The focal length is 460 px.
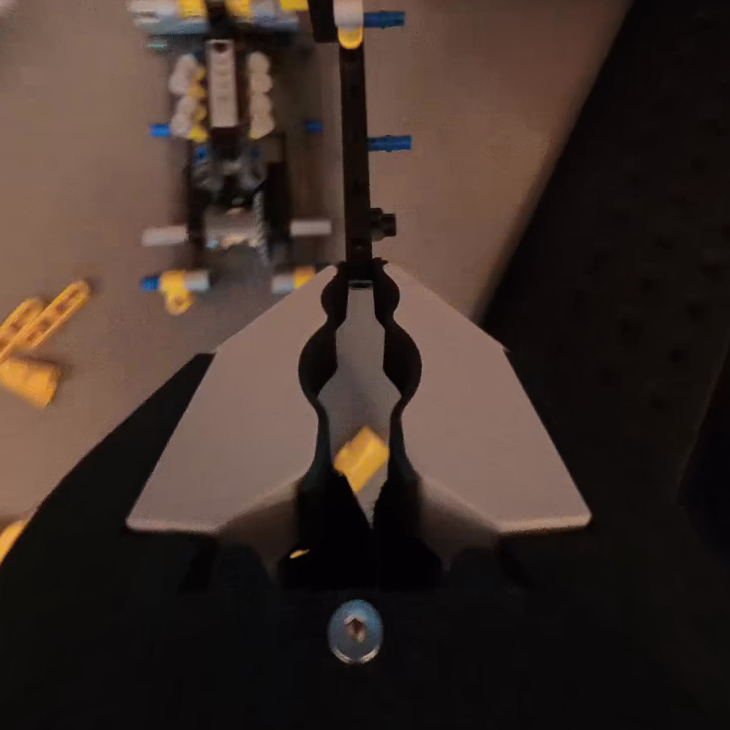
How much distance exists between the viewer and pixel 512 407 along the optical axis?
0.277 feet

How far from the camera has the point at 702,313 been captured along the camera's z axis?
7.66 inches

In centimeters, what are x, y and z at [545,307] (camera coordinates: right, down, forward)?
(7.4, -2.6, 18.8)

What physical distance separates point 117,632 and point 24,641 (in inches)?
0.49

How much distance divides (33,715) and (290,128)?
19.1 cm

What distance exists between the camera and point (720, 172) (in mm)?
197

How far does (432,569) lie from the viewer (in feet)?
0.615

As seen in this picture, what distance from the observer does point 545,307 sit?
188 mm

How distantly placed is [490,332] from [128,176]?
0.544ft

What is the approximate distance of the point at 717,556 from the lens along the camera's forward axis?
271 mm

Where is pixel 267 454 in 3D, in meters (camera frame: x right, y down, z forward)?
(-0.015, 0.013, 0.076)

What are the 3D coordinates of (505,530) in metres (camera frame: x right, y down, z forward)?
(0.019, 0.022, 0.067)

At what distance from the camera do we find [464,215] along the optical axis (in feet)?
0.673

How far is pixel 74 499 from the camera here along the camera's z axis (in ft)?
0.230

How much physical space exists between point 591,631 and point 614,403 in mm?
156

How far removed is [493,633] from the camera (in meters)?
0.054
